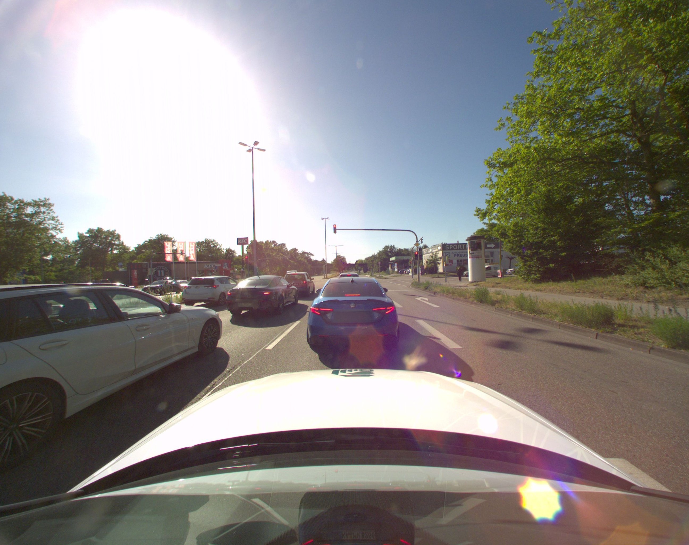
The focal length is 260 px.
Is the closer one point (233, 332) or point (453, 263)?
point (233, 332)

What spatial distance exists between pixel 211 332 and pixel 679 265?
1457 cm

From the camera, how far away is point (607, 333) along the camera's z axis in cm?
556

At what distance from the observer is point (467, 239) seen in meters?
22.7

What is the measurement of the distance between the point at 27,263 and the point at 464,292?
30.8 meters

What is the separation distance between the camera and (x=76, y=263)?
239 ft

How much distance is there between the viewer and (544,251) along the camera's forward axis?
1382 cm

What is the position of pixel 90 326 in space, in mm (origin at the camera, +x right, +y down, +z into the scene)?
(-2780, 590, 2768)

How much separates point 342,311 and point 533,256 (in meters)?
15.8

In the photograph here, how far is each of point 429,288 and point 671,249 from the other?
37.5ft

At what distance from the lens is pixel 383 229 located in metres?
24.8

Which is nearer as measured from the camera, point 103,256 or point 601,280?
point 601,280

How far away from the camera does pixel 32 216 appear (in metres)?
20.7

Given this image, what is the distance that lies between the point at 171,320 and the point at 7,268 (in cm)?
2815

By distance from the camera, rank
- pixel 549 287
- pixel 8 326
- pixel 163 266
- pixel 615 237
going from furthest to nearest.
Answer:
pixel 163 266 > pixel 549 287 > pixel 615 237 > pixel 8 326

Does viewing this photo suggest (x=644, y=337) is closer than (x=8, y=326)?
No

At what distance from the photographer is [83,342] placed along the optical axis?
265 centimetres

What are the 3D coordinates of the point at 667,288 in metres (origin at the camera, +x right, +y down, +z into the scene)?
(11.01, 0.61, 8.92)

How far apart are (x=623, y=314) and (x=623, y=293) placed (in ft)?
15.0

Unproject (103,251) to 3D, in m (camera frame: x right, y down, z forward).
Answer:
(-73.82, -5.66, 77.22)

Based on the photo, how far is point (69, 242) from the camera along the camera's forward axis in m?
22.0

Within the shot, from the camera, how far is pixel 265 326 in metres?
7.50

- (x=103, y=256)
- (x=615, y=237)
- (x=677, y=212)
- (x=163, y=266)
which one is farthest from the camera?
(x=103, y=256)
